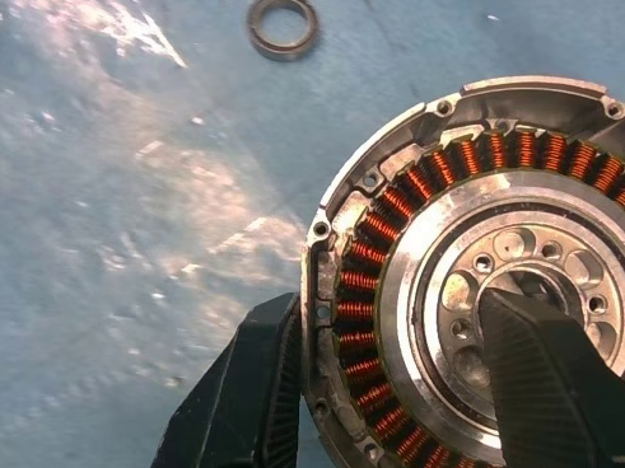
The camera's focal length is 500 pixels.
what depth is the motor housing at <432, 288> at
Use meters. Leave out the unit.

0.101

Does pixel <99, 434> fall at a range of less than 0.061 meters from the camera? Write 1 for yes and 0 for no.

0

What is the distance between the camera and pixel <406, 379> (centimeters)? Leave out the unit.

10.1

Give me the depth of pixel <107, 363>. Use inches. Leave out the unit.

4.9

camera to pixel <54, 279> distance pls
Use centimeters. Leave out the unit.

12.8

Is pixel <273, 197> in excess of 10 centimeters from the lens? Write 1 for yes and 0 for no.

1

